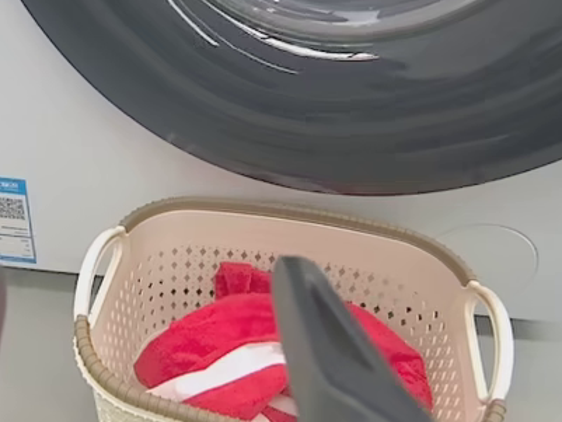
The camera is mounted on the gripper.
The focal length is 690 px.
distance camera the point at x=156, y=65
Roughly is fine.

46 centimetres

Which of the two, the point at x=297, y=205 or the point at x=499, y=11, is further from the camera?

the point at x=297, y=205

Depth comparison between the point at x=62, y=53 and the point at x=175, y=288: which is farther?

the point at x=175, y=288

How far off is the point at x=324, y=49 from whoever took this picture? Roughly is fine.

47 centimetres

Find the distance between the point at x=281, y=192 and the camera. Roughly is fine.

57 centimetres

